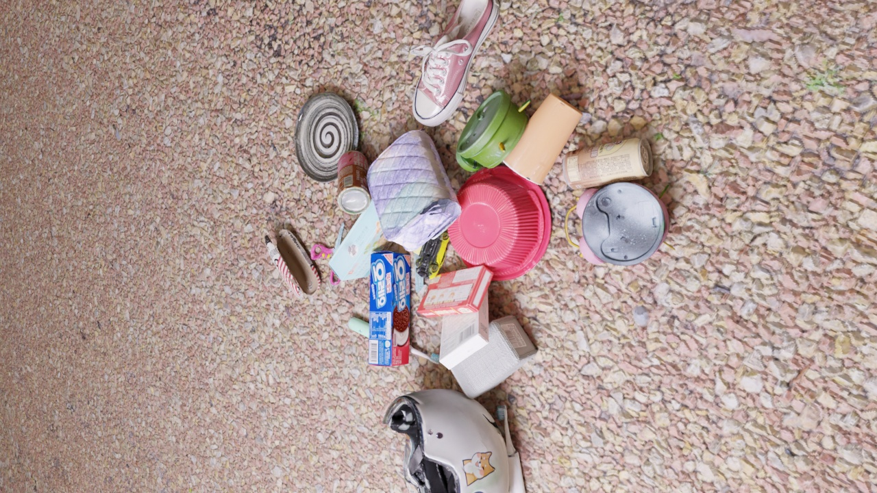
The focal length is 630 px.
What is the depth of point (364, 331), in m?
1.176
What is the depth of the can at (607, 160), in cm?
90.5
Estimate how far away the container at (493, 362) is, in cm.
102.9
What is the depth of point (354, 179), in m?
1.115
